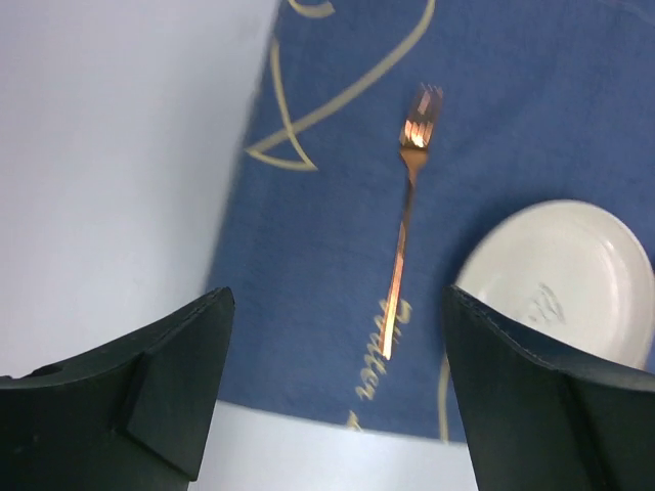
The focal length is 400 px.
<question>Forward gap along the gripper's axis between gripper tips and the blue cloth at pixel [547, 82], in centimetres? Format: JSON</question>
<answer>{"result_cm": 24.0}</answer>
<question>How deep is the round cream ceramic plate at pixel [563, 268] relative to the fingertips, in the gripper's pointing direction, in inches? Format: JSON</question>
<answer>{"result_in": 5.2}</answer>
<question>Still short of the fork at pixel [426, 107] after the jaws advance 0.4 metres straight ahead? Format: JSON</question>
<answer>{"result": false}</answer>
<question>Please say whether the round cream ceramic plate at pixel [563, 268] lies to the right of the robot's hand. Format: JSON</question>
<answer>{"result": true}</answer>
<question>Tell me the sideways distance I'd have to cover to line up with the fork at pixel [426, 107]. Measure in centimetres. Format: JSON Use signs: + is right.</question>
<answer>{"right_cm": 7.0}</answer>
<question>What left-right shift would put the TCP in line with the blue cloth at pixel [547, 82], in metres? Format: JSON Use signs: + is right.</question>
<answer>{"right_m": 0.177}</answer>
